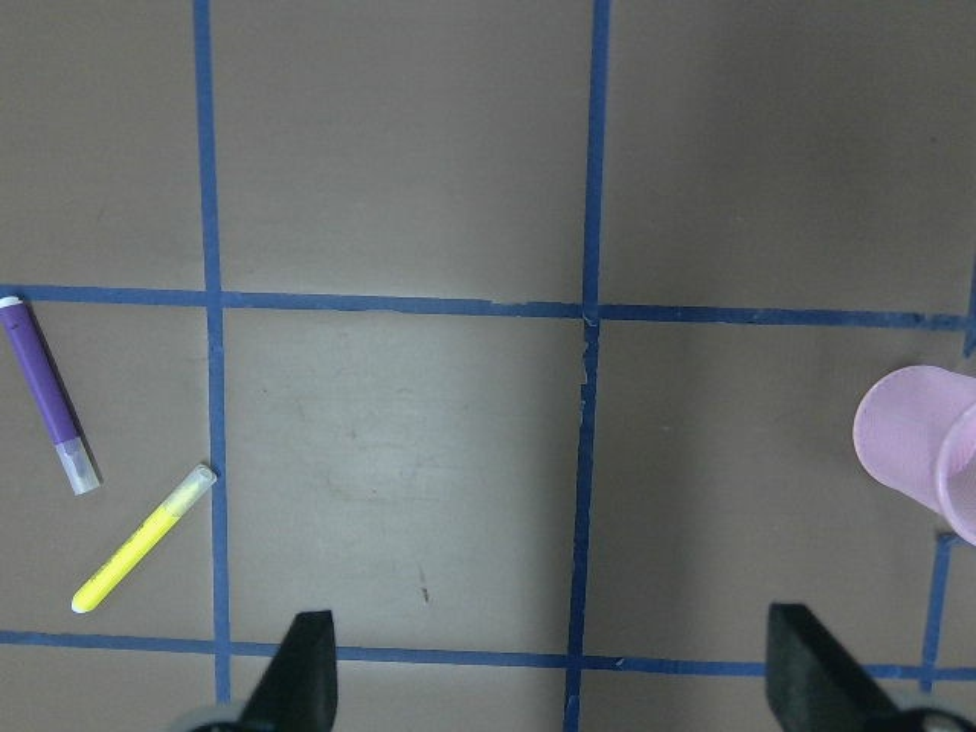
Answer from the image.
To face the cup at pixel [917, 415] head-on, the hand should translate 222mm to the right and 5mm up.
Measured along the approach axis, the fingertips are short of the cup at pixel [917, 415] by 236mm.
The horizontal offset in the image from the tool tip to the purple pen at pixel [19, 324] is 313mm to the left.
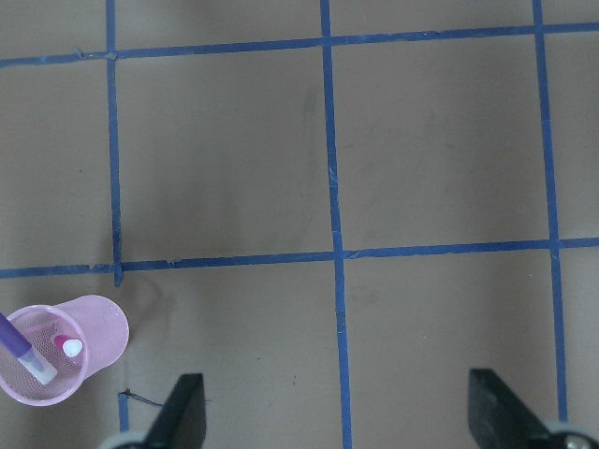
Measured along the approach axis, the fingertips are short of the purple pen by 190mm.
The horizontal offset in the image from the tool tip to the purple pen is 250mm to the left.
